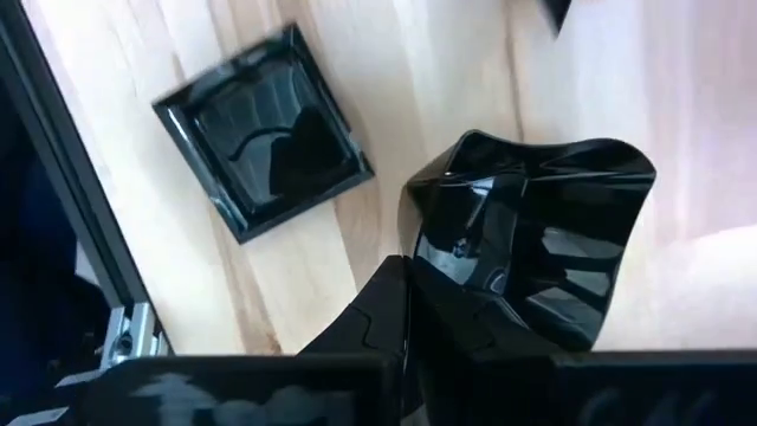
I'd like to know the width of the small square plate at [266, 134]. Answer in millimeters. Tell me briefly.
61 mm wide.
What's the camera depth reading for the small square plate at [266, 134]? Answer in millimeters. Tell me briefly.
Somewhere near 153 mm.
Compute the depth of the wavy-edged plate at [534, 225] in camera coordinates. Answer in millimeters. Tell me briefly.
I'd estimate 119 mm.
